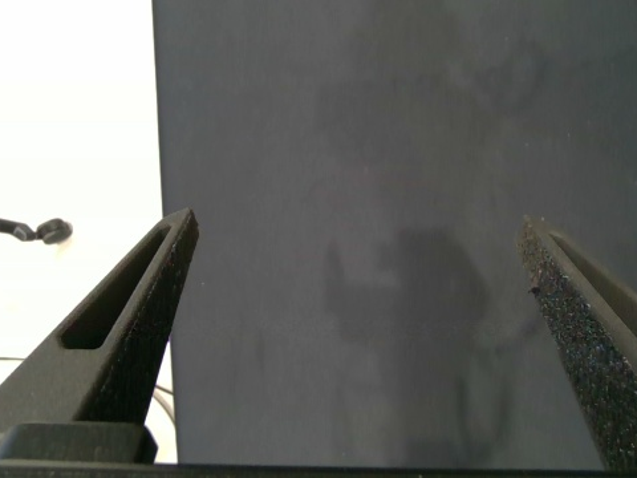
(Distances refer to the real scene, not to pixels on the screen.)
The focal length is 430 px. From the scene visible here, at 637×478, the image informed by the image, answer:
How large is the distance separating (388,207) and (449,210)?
0.159 ft

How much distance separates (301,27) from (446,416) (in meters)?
0.347

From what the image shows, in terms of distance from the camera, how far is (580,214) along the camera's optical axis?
1.057 ft

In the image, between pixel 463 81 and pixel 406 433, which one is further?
pixel 406 433

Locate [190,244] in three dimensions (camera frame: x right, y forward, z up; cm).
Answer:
(-3.5, 12.0, -0.2)

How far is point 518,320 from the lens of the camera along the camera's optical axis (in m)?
0.336

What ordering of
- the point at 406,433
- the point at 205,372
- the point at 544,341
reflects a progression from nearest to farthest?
the point at 544,341
the point at 406,433
the point at 205,372

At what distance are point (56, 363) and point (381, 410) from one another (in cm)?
33.2

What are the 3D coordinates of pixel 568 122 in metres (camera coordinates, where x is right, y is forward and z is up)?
(0.189, 0.321, 0.088)

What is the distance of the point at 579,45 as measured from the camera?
1.041ft

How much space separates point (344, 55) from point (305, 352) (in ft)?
0.837

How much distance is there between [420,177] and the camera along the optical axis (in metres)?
0.348

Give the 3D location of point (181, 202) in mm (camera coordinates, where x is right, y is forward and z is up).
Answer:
(-126, 397, 34)

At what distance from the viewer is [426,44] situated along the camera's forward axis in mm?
342

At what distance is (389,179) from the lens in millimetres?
354

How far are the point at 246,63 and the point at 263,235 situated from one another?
15.2cm

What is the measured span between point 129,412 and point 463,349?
0.313m

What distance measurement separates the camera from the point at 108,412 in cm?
7.2

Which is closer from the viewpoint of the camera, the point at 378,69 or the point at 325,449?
the point at 378,69

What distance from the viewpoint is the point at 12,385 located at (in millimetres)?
70

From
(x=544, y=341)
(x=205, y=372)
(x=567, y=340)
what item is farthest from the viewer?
(x=205, y=372)

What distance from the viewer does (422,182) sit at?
34.8 centimetres

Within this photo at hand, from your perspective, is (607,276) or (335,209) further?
(335,209)
